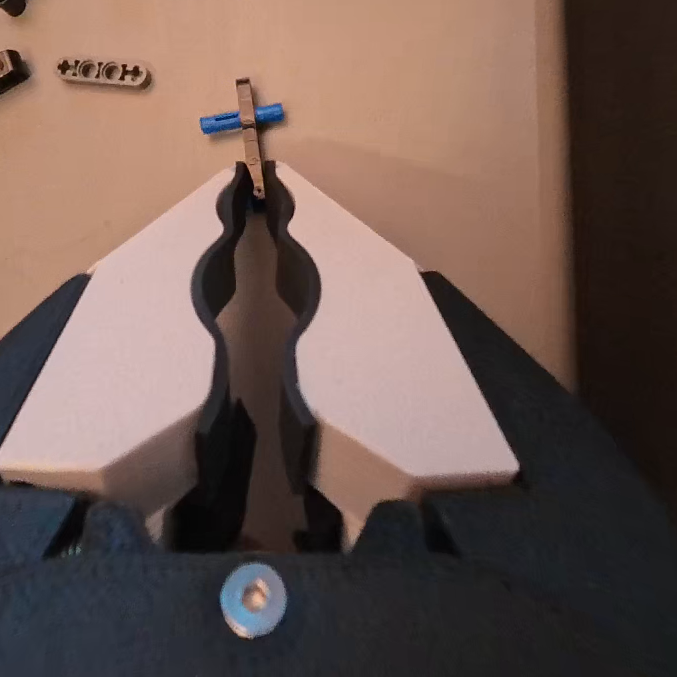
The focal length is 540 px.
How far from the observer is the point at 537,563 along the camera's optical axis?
0.065m

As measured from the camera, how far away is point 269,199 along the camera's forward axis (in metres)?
0.118

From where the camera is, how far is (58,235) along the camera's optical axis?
150 millimetres

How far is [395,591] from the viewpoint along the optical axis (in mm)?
57

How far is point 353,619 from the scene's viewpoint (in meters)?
0.055

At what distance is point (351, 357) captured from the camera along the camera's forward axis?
0.082 m

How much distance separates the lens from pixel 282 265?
104mm

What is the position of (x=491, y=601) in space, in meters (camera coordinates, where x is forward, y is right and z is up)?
(0.058, 0.013, -0.022)

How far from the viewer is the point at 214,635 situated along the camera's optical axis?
52 mm

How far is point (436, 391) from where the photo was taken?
0.261 feet
